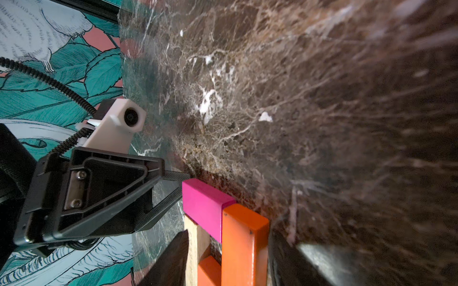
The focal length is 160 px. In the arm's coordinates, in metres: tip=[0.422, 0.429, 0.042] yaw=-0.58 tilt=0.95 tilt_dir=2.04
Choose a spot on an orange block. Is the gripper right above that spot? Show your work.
Orange block: at (243, 238)
Where the gripper would land: (236, 233)
Offset right in the picture ≈ 0.005 m
Offset up in the picture ≈ 0.000 m
Picture right, in the arm's axes = (cos(yaw), sin(yaw)) = (cos(-0.58), sin(-0.58)) = (0.836, -0.548)
Picture up, in the arm's axes = (-sin(yaw), cos(yaw)) = (0.548, 0.836)
Move = offset right · picture right + offset up · picture up = 0.005 · (0.836, -0.548) + 0.000 · (0.548, 0.836) = (0.004, -0.003) m
Target = tip + move = (0.422, 0.429) + (0.004, -0.003) = (0.426, 0.426) m
Distance to move = √(0.004² + (-0.003)²) = 0.005 m
Lined up (within 0.02 m)? 0.005 < 0.02, so yes
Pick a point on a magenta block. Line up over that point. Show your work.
Magenta block: at (205, 205)
Where the gripper would land: (236, 233)
Offset right in the picture ≈ -0.034 m
Offset up in the picture ≈ 0.006 m
Picture right, in the arm's axes = (cos(yaw), sin(yaw)) = (cos(-0.58), sin(-0.58)) = (0.836, -0.548)
Picture up, in the arm's axes = (-sin(yaw), cos(yaw)) = (0.548, 0.836)
Move = offset right · picture right + offset up · picture up = -0.034 · (0.836, -0.548) + 0.006 · (0.548, 0.836) = (-0.025, 0.024) m
Target = tip + move = (0.422, 0.429) + (-0.025, 0.024) = (0.397, 0.453) m
Distance to move = √((-0.025)² + 0.024²) = 0.035 m
Lined up before moving (within 0.02 m)? 0.035 ≥ 0.02, so no
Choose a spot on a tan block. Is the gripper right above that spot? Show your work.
Tan block: at (195, 242)
Where the gripper would land: (236, 233)
Offset right in the picture ≈ -0.054 m
Offset up in the picture ≈ -0.031 m
Picture right, in the arm's axes = (cos(yaw), sin(yaw)) = (cos(-0.58), sin(-0.58)) = (0.836, -0.548)
Picture up, in the arm's axes = (-sin(yaw), cos(yaw)) = (0.548, 0.836)
Move = offset right · picture right + offset up · picture up = -0.054 · (0.836, -0.548) + (-0.031) · (0.548, 0.836) = (-0.062, 0.004) m
Target = tip + move = (0.422, 0.429) + (-0.062, 0.004) = (0.360, 0.433) m
Distance to move = √((-0.062)² + 0.004²) = 0.062 m
Lined up (within 0.02 m)? 0.062 ≥ 0.02, so no
